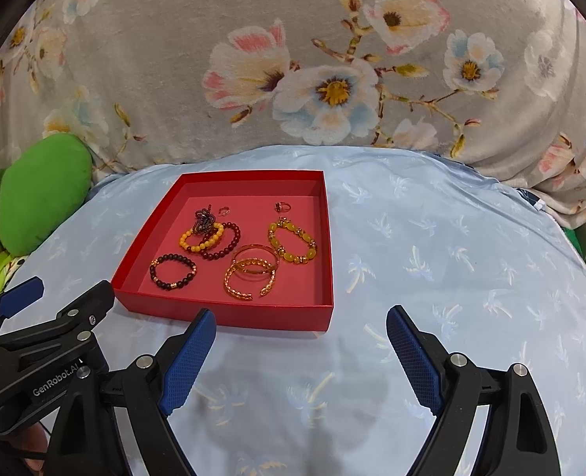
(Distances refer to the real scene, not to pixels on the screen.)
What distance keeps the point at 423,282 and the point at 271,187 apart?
0.267 metres

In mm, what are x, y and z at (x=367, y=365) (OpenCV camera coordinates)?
(68, 117, 195)

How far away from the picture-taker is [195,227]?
0.334 metres

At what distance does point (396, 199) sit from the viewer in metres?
0.384

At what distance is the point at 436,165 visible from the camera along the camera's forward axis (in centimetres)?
43.9

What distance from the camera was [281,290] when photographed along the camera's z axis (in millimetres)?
265

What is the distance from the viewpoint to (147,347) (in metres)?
0.203

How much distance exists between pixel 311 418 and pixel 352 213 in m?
0.285

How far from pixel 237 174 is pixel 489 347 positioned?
1.405 feet

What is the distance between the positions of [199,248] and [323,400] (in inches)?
9.09

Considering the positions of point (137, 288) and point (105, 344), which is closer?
point (105, 344)

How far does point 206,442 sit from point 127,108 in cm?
60.6

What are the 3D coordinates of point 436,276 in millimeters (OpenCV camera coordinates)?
(183, 48, 270)

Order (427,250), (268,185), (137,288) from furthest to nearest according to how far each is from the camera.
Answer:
1. (268,185)
2. (427,250)
3. (137,288)

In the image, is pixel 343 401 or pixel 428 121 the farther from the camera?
pixel 428 121

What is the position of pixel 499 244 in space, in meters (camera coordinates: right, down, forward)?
(0.354, 0.008, 0.308)

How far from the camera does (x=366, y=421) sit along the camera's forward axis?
15.5cm

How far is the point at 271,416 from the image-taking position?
0.538 feet

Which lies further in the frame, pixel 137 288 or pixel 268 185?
pixel 268 185

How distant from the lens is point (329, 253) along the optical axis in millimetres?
241

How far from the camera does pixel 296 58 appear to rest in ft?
1.177

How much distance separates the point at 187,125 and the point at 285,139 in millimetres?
226

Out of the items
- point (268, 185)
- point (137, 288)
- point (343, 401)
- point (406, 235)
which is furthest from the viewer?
point (268, 185)
